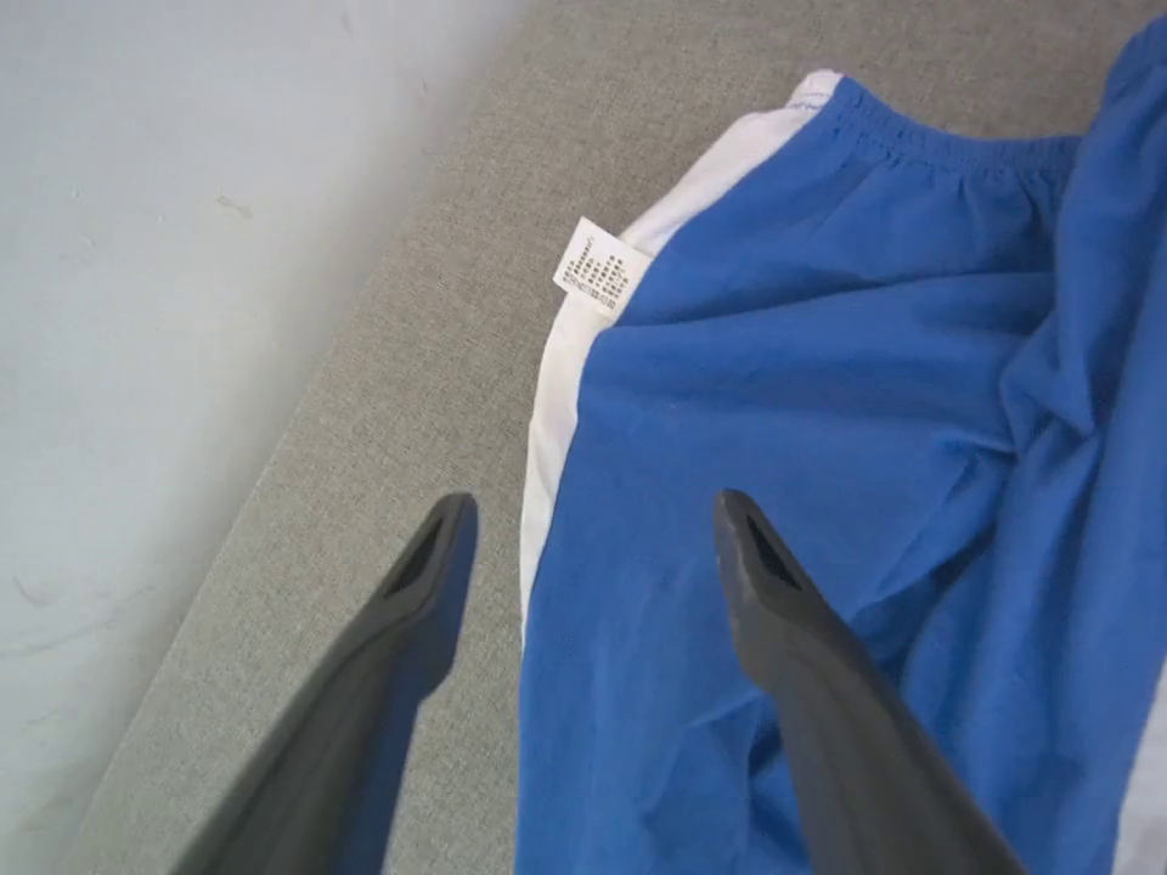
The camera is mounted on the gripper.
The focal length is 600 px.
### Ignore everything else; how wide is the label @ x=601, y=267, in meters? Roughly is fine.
around 0.02 meters

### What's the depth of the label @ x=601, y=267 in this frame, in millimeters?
around 213 millimeters

